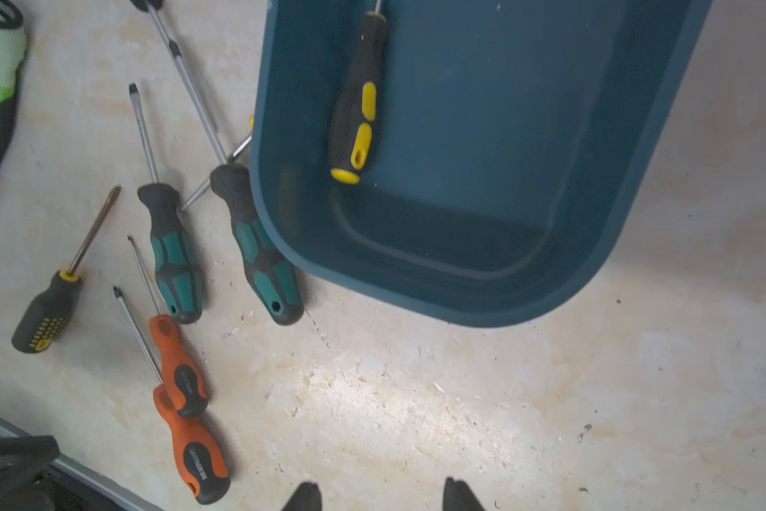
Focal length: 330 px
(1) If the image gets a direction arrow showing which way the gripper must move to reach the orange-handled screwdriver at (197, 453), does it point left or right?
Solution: Left.
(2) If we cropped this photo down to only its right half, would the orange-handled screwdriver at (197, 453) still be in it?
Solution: No.
